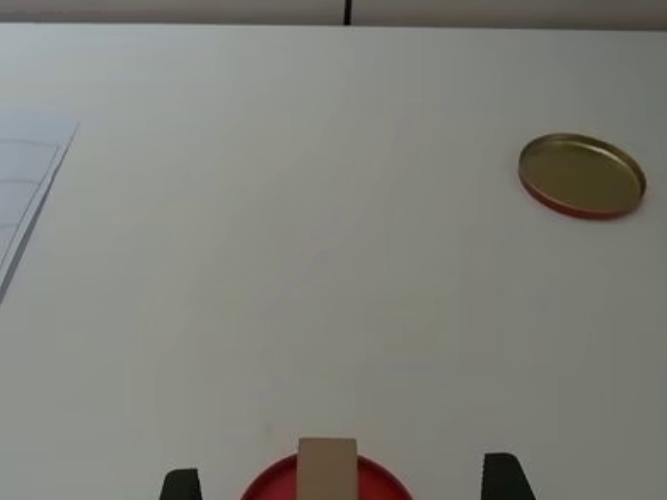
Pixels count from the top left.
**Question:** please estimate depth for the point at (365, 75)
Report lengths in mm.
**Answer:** Roughly 420 millimeters.

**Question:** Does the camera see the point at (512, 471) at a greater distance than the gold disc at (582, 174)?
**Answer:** No.

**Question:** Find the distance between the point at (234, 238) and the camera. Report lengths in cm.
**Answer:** Close to 32.1 centimeters.

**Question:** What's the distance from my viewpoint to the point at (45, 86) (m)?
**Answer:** That's 0.390 meters.

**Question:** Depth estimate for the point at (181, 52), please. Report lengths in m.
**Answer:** Its depth is about 0.423 meters.

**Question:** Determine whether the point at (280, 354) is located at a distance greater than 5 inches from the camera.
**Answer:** Yes.

